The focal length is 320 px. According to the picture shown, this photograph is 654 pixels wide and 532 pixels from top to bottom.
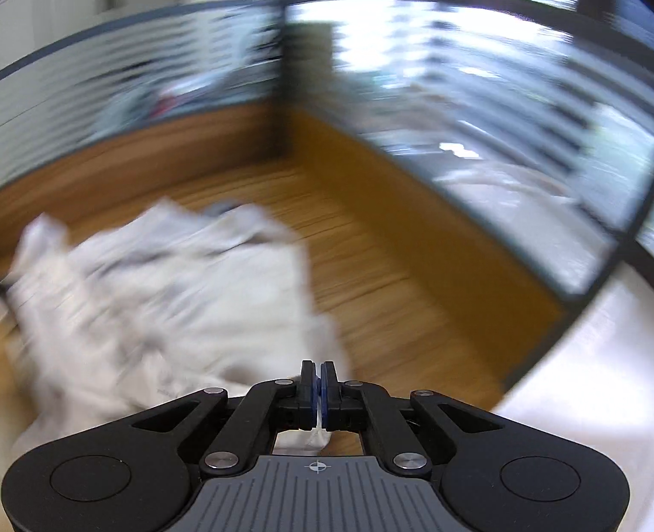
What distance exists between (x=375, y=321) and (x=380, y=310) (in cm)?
1.6

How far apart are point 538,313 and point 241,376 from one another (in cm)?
23.8

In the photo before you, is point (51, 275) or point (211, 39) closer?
point (51, 275)

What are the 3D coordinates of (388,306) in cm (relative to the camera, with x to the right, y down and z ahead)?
(6.3, 4.0, 31.9)

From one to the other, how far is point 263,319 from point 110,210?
0.367 metres

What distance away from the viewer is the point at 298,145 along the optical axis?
19.93 inches

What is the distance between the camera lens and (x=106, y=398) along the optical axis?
0.208 metres

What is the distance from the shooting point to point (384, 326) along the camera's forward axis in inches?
11.85

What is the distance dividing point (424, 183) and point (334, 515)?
29.5 centimetres

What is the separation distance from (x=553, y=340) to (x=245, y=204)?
0.412 metres

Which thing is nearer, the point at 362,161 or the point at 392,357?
the point at 392,357

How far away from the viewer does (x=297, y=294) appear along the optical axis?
30.5 cm

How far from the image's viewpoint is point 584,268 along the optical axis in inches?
6.57

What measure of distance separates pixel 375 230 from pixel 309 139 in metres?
0.194

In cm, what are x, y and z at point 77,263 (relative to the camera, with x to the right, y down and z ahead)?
(-31.1, -0.9, 31.0)

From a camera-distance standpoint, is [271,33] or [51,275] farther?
[271,33]

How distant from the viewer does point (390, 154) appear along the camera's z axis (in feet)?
1.065

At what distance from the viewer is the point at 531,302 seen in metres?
0.213

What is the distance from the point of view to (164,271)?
0.326 meters

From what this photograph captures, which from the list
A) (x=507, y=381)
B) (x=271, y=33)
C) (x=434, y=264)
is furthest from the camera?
(x=271, y=33)

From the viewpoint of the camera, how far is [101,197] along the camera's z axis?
42.4 centimetres

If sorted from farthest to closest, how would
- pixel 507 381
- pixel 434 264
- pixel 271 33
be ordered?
1. pixel 271 33
2. pixel 434 264
3. pixel 507 381

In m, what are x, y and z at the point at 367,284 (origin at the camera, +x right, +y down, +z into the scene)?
(0.043, 0.019, 0.340)
